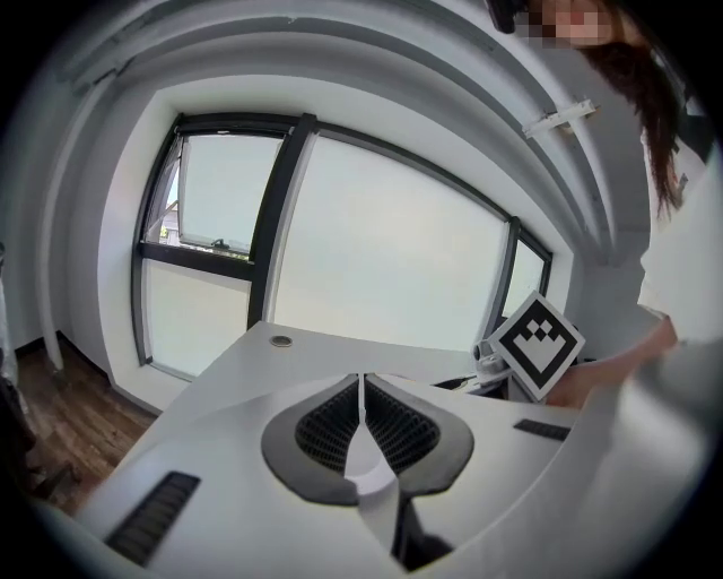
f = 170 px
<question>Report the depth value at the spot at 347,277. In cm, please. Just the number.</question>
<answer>94.3</answer>
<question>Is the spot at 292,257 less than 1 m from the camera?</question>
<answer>yep</answer>
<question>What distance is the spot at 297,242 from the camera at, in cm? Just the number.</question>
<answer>85.4</answer>
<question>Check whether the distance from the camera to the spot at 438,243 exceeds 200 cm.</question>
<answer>nope</answer>
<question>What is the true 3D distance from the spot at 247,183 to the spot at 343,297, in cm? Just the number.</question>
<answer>89.5</answer>
